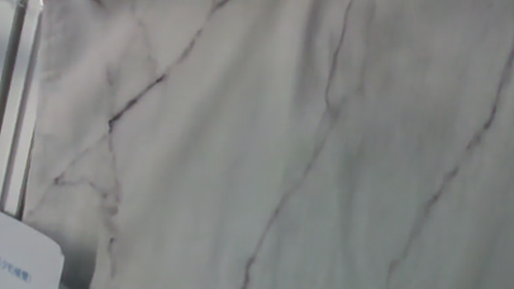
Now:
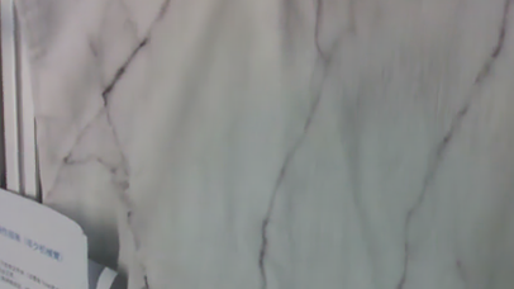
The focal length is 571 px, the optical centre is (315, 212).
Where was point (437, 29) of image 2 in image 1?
[437, 100]
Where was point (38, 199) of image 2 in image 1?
[18, 217]
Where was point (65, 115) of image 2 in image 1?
[65, 138]
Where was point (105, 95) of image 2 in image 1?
[112, 123]
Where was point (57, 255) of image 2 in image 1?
[26, 276]
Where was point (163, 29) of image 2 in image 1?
[182, 70]
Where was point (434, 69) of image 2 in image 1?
[431, 134]
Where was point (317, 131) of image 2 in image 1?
[315, 178]
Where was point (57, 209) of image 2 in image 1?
[37, 228]
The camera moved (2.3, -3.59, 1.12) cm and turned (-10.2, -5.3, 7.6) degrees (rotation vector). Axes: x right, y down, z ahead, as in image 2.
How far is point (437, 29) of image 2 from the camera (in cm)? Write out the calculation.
Match in image 1: (437, 100)
Lens distortion: small
Without the rotation = (437, 100) rotated by (10.2, 5.3, -7.6) degrees = (478, -35)
Parallax in y = -35 - 29 = -64 px
Pixels from centre = -35 - 212 = -247 px
Depth = (focal length × move down - pixels from centre × move ahead) / parallax = (571 × (-3.59) - (-247) × 1.12) / (-64) = (-2049.89 - (-276.64)) / (-64) = -1773.25 / (-64) = 27.7 cm
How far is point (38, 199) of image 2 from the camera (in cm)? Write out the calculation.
Match in image 1: (18, 217)
Lens distortion: small
Without the rotation = (18, 217) rotated by (10.2, 5.3, -7.6) degrees = (77, 151)
Parallax in y = 151 - 199 = -48 px
Pixels from centre = 151 - 212 = -61 px
Depth = (focal length × move down - pixels from centre × move ahead) / parallax = (571 × (-3.59) - (-61) × 1.12) / (-48) = (-2049.89 - (-68.32)) / (-48) = -1981.57 / (-48) = 41.3 cm
